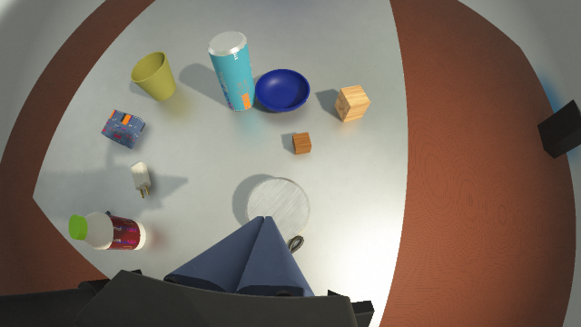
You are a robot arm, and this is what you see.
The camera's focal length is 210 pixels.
Query: Distance of the bowl at pixel (x=282, y=90) from the lens (cm)? No need to be exact. Reply in plain English.
Result: Roughly 36 centimetres.
Query: Distance of the charger at pixel (x=141, y=177) from the lens (cm)? No need to be exact. Reply in plain English.
Result: Roughly 28 centimetres.
Query: Distance of the bottle at pixel (x=107, y=232) from the lens (cm)? No need to be exact. Reply in plain English.
Result: Roughly 18 centimetres.
Query: Distance of the can at pixel (x=280, y=204) from the lens (cm)? No need to be exact. Reply in plain English.
Result: Roughly 26 centimetres.
Query: Distance of the cup at pixel (x=157, y=82) from the lens (cm)? No need to be exact. Reply in plain English.
Result: Roughly 30 centimetres.
Query: Distance of point (x=161, y=16) from the lens (cm)? No need to be exact. Reply in plain English.
Result: Roughly 48 centimetres.
